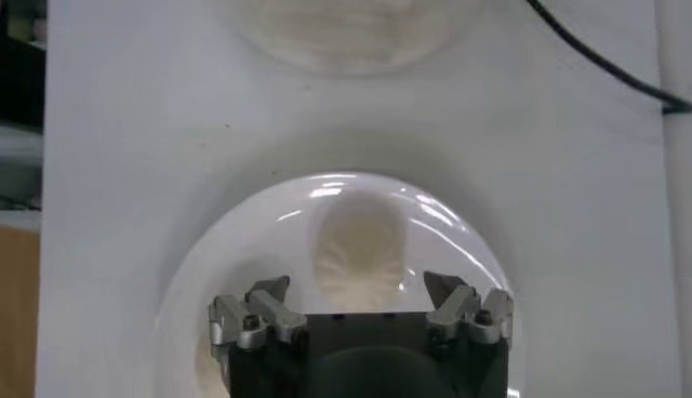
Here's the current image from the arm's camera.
In three-dimensional space, how far apart are pixel (x=641, y=61) and the plate at (x=217, y=270)? Spell it out. Forty-seven centimetres.
Camera-to-pixel (x=105, y=166) range? Spell it out. Thirty-two centimetres.
Does the camera see pixel (x=35, y=328) from a shorter distance than pixel (x=641, y=61)? Write 1 for yes and 0 for no. 0
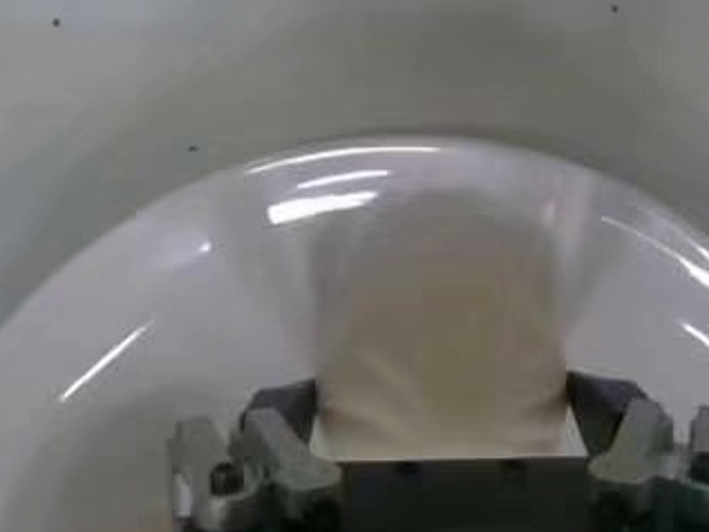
In three-dimensional space, how far apart are pixel (x=7, y=153) and pixel (x=130, y=399)? Spell it out. Nine centimetres.
Camera-to-plate at (x=157, y=327) range? Spell it out. Twenty-four centimetres.
